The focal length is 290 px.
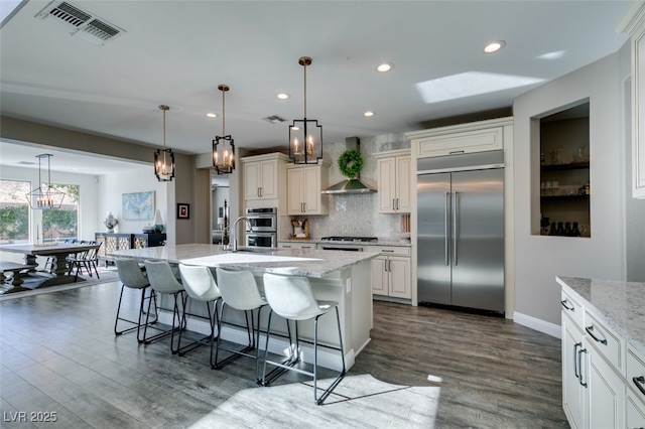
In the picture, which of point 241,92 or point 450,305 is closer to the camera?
point 241,92

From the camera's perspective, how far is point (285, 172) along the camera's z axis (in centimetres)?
595

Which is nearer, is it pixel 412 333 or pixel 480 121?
pixel 412 333

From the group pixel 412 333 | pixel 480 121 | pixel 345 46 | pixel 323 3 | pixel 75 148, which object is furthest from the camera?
pixel 75 148

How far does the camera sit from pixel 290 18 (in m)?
2.20

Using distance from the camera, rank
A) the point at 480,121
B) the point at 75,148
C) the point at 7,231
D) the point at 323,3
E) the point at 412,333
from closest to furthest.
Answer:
the point at 323,3, the point at 412,333, the point at 480,121, the point at 75,148, the point at 7,231

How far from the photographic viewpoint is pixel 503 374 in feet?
8.09

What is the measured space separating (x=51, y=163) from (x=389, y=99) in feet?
29.2

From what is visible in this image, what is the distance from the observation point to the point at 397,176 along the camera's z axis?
16.1 feet

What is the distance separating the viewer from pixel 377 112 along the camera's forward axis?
4207 millimetres

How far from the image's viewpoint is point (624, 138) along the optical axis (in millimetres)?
2666

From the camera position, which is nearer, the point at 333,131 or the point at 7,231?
the point at 333,131

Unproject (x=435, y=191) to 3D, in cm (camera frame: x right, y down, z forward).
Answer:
(166, -33, 429)

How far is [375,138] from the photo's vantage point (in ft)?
18.0

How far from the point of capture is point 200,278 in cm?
265

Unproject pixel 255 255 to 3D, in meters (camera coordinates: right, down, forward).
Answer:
(-0.74, 0.45, 3.21)

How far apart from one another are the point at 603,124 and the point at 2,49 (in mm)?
5570

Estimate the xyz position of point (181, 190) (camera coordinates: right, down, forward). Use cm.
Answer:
(-323, -54, 671)

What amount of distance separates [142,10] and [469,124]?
12.5 ft

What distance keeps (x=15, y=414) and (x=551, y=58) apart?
17.2 feet

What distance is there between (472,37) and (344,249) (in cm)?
333

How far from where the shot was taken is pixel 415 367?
8.54ft

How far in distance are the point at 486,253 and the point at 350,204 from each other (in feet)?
8.26
